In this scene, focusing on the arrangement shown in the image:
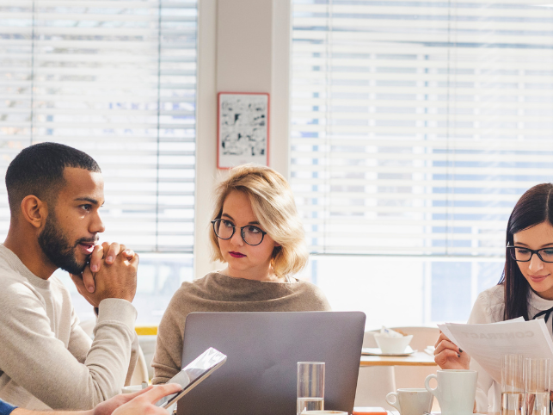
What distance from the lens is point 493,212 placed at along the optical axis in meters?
4.59

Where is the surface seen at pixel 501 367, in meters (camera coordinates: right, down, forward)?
(0.42, 0.30, 1.66)

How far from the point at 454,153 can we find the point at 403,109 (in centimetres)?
35

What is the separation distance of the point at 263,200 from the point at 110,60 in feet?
8.66

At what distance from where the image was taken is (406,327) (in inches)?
160

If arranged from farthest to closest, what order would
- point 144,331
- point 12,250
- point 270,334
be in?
point 144,331 > point 12,250 > point 270,334

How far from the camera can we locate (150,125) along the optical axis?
4.61 meters

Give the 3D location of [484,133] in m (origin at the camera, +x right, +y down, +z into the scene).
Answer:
(1.07, -0.38, 4.60)

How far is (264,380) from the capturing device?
169 cm

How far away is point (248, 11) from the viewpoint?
4.48 metres

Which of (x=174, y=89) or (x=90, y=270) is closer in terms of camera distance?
(x=90, y=270)

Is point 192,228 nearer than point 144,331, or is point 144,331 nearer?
point 144,331

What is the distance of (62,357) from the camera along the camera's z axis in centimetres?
177

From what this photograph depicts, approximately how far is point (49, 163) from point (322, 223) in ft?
8.77

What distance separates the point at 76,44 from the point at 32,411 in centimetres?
325

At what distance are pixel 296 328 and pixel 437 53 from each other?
10.6 ft

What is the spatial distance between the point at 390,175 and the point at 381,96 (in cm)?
41

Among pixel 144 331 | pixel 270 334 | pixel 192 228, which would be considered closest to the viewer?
pixel 270 334

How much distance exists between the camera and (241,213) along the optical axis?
223cm

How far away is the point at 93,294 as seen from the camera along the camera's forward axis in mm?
2084

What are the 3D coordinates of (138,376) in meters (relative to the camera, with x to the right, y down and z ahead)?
(-0.52, 0.64, 3.48)

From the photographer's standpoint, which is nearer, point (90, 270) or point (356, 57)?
point (90, 270)

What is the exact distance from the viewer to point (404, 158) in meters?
4.60
